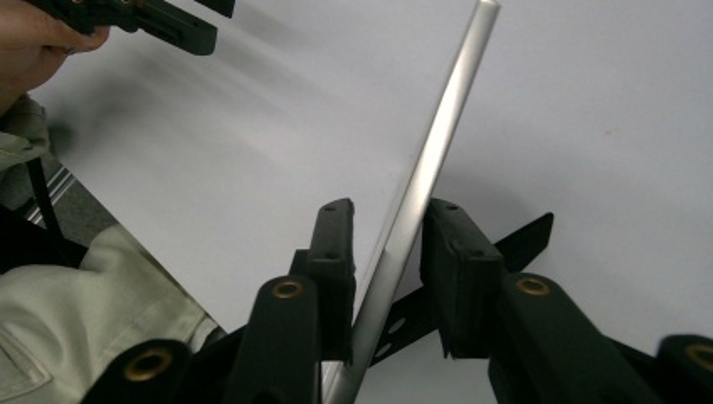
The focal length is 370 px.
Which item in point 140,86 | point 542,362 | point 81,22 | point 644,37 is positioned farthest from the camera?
point 140,86

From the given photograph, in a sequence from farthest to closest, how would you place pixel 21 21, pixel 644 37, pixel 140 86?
pixel 140 86, pixel 644 37, pixel 21 21

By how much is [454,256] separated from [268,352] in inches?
1.61

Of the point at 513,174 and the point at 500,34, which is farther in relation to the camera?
the point at 500,34

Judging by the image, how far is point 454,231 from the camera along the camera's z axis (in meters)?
0.083

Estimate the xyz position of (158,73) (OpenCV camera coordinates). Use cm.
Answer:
(-18.2, -11.9, 33.6)

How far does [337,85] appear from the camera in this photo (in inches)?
11.29

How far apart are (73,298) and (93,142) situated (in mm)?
140

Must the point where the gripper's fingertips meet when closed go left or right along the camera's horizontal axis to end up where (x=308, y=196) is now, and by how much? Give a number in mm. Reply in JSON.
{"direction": "left", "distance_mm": 43}

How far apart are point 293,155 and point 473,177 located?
132 mm

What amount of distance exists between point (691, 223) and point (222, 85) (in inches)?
13.52

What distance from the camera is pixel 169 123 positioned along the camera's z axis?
316 mm

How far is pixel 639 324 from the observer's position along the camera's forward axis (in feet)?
0.653

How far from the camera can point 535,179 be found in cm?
23.3

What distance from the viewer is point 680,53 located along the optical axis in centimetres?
23.4

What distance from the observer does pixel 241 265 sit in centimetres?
26.4

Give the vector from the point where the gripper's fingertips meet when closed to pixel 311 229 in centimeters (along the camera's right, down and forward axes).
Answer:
(-4.0, 1.3, 14.6)

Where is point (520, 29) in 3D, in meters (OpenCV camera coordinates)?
(0.119, -0.125, 0.263)

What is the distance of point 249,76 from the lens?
310mm

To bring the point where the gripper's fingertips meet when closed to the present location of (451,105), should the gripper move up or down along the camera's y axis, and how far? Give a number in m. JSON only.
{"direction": "up", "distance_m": 0.029}

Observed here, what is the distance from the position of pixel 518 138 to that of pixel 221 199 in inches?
8.67

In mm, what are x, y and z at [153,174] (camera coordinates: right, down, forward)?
(-169, -23, 305)

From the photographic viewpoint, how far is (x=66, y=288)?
28.9 cm

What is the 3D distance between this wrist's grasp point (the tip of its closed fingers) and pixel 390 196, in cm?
14.0

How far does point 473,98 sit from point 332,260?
21.9 centimetres

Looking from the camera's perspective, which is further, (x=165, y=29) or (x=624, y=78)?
(x=624, y=78)

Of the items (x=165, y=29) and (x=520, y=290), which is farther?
(x=165, y=29)
